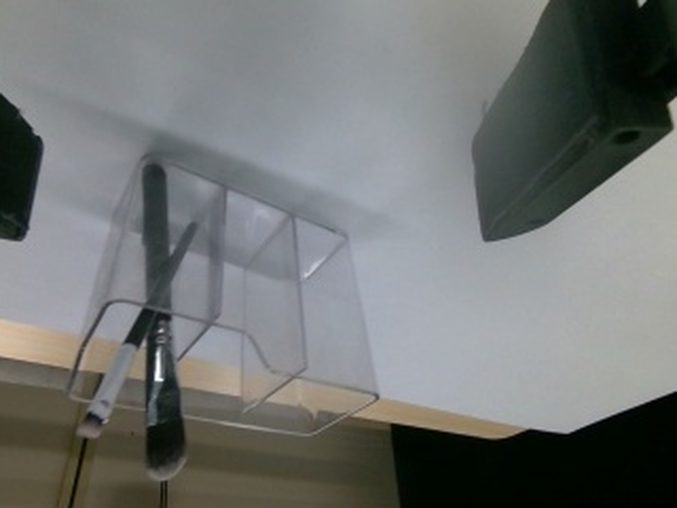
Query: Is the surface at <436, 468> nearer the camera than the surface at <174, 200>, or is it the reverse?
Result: In this photo, of the surface at <436, 468> and the surface at <174, 200>, the one closer to the camera is the surface at <174, 200>.
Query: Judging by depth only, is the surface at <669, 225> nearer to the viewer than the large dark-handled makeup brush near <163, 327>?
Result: Nope.
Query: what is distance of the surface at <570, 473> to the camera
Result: The surface at <570, 473> has a depth from the camera of 0.938m.
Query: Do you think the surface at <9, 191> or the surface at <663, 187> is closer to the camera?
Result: Comparing how far the surface at <9, 191> and the surface at <663, 187> are from the camera, the nearer is the surface at <9, 191>.
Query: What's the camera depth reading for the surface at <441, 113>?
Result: Seen from the camera, the surface at <441, 113> lies at a depth of 0.221m.
